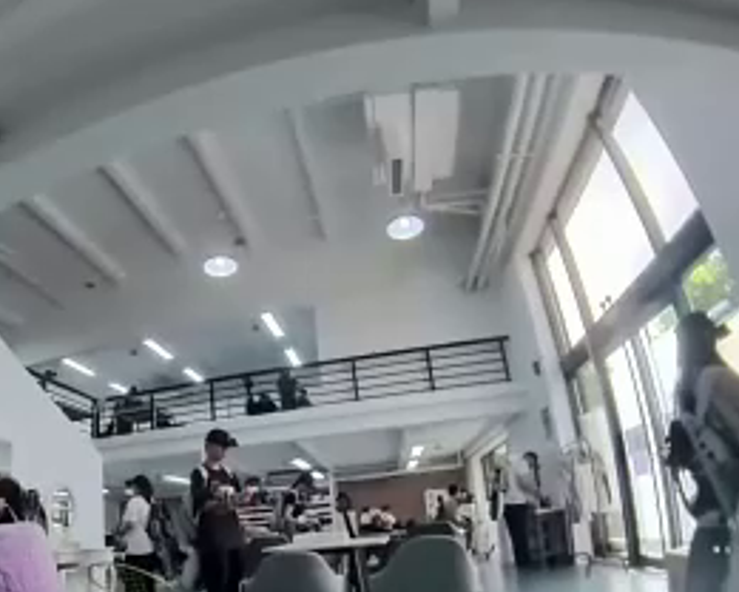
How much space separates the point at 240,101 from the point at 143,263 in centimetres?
634.5

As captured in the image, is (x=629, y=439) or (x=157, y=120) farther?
(x=629, y=439)

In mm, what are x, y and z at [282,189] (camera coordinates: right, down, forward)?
(-1304, -1699, 6843)

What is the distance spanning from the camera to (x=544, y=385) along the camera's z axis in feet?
20.414

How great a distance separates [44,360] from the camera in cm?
628.6

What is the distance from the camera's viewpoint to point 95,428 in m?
6.225

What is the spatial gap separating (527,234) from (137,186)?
18.587 feet

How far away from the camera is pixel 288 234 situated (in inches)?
301.23

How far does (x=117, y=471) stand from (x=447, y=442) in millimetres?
5786

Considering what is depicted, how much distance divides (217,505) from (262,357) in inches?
190.43

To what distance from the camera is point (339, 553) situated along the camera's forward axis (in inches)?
84.40

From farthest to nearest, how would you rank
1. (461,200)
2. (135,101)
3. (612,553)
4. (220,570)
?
(461,200) > (612,553) > (220,570) > (135,101)

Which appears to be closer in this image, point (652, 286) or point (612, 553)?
point (652, 286)

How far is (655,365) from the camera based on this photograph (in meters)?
4.154

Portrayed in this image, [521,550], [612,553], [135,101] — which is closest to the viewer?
[135,101]

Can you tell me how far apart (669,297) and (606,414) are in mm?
1721

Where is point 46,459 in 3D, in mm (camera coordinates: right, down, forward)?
(-3555, 1607, 3650)

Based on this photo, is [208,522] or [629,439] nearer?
[208,522]

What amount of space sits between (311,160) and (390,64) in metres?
4.877

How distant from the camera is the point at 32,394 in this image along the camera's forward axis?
12.309ft

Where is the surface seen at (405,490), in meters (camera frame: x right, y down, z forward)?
(0.691, 3.232, 6.794)

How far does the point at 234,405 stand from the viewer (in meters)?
6.924

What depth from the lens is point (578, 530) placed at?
4943 millimetres
